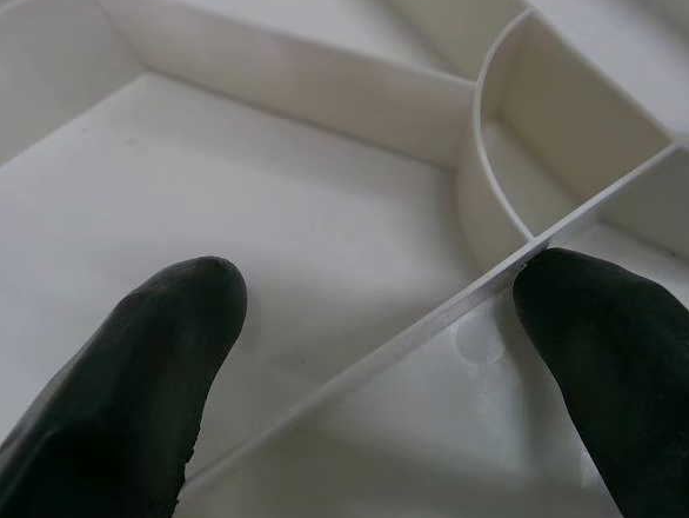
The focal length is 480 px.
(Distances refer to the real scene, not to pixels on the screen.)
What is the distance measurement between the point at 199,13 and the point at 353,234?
0.068 meters

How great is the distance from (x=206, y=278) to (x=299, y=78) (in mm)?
62

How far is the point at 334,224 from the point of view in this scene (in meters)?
0.123

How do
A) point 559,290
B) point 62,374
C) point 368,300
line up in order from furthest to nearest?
point 368,300, point 559,290, point 62,374

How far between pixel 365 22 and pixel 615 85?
8.1 cm

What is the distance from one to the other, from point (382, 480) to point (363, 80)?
0.290 ft

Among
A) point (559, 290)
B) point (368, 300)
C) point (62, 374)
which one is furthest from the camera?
point (368, 300)

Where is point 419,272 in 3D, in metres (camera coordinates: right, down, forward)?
(0.018, 0.003, 0.113)

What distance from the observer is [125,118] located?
144 millimetres

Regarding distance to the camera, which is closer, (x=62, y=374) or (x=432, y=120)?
(x=62, y=374)

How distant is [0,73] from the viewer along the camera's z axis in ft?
0.406

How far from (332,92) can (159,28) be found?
0.053 meters

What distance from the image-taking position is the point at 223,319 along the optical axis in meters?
0.088

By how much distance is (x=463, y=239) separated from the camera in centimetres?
11.4

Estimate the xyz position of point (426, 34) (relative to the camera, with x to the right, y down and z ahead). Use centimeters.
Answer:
(2.4, -6.6, 13.8)

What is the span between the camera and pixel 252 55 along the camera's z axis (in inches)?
4.82

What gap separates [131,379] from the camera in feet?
0.202

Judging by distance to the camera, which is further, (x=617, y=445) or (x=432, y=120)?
(x=432, y=120)

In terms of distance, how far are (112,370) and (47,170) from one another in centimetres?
10.8

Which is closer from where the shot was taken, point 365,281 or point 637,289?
point 637,289

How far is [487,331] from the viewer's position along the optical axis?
0.340 feet

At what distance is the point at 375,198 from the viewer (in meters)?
0.126

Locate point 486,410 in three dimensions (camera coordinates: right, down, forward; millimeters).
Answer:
(29, 31, 99)
